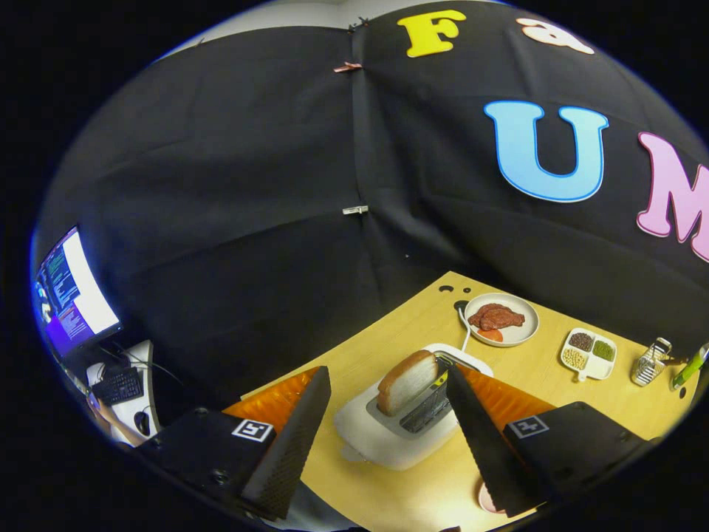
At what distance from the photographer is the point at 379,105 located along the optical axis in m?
0.725

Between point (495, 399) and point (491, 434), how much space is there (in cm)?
2.6

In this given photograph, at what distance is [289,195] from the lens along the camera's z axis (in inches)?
29.63

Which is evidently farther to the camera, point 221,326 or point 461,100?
point 221,326

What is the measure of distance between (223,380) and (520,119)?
1385 mm

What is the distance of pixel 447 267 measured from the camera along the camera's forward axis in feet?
2.765

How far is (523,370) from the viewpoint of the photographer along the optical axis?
37.4 centimetres

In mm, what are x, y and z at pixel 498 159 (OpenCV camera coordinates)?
(372, -339, 511)

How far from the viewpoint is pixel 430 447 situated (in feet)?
0.582

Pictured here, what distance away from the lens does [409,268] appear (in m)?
0.998

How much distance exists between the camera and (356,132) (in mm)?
801

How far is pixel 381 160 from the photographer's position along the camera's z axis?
838mm

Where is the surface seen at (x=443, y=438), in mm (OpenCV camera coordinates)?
(88, 217, 186)

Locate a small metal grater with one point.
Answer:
(650,361)

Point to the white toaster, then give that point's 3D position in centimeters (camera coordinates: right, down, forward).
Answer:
(391, 436), at (3.2, 21.2, 19.9)

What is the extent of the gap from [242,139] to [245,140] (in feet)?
0.036

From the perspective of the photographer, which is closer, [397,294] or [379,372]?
[379,372]

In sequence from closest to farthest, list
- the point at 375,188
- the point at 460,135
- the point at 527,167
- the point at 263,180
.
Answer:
the point at 527,167
the point at 460,135
the point at 263,180
the point at 375,188

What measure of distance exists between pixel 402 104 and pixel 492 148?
377 mm
